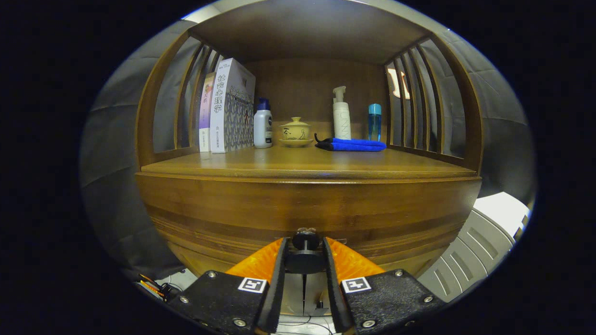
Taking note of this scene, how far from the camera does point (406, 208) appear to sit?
5.08 inches

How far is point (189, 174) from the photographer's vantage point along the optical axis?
142mm

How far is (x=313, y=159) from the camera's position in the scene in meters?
0.197

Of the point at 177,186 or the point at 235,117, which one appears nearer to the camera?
the point at 177,186

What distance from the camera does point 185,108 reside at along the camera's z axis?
25.3 centimetres

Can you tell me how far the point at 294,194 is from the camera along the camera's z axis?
13.7 centimetres

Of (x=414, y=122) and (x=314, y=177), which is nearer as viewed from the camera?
(x=314, y=177)

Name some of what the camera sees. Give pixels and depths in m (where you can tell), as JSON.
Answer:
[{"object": "glossy plastic pump bottle", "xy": [341, 119], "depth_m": 0.376}, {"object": "soft folded cloth", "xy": [353, 145], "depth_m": 0.306}, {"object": "small rigid drawer knob", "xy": [305, 246]}, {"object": "cabinet", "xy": [305, 208], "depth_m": 0.139}]

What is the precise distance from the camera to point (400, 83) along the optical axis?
12.44 inches

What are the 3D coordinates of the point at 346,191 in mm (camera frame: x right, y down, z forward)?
(43, 24, 134)

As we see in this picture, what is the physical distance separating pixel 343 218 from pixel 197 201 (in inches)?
6.16

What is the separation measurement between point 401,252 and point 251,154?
0.287 m

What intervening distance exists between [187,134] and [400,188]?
0.390 meters

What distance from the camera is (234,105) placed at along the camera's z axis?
301mm

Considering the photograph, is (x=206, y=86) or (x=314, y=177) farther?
(x=206, y=86)

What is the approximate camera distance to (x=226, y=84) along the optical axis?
253 mm

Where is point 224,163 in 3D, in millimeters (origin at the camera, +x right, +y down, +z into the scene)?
(-88, -7, 174)

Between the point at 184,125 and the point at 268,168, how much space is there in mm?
270
